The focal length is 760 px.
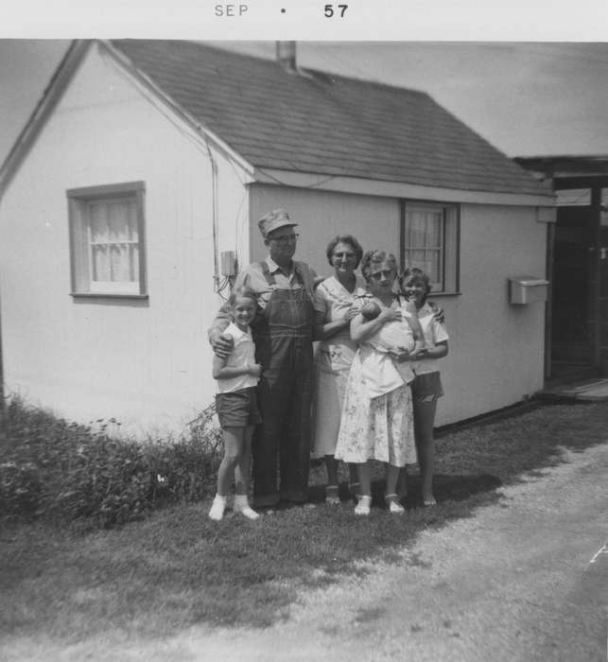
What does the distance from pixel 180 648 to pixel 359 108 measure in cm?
596

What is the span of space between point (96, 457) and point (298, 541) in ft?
5.31

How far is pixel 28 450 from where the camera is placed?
5.30 metres

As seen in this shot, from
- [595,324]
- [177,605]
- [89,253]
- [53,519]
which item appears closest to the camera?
[177,605]

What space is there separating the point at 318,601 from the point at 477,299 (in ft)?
16.6

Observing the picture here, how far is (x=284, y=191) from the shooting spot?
5.86 m

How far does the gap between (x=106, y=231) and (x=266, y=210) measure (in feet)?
6.34

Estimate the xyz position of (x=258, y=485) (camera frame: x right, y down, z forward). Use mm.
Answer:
(-285, 970, 4785)

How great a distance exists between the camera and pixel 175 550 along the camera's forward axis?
4121 millimetres

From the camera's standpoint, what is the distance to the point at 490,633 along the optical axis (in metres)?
3.30

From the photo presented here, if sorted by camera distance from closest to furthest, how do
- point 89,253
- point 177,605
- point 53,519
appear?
point 177,605
point 53,519
point 89,253

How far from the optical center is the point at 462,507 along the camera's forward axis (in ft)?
16.2

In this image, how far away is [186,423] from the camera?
620 centimetres

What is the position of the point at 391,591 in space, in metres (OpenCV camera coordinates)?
(0.43, 1.26, 3.69)

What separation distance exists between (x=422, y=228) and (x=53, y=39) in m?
4.39

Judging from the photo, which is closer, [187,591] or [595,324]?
[187,591]

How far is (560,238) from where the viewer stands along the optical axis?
34.1 feet

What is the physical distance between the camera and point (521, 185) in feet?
27.8

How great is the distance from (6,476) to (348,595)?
236 cm

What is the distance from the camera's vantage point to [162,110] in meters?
6.09

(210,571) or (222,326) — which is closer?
(210,571)

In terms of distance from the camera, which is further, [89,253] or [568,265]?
[568,265]

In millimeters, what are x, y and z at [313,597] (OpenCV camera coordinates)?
(45, 1257, 3600)
